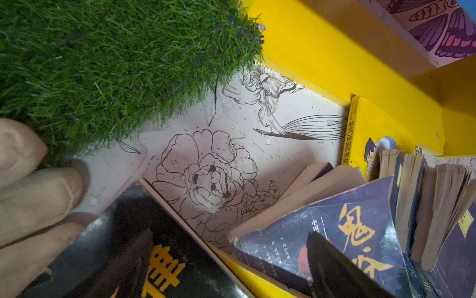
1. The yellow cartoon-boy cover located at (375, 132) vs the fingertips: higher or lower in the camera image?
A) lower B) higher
B)
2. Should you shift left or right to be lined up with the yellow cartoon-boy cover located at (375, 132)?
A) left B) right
B)
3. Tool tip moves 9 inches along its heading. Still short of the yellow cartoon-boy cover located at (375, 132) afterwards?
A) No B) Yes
A)
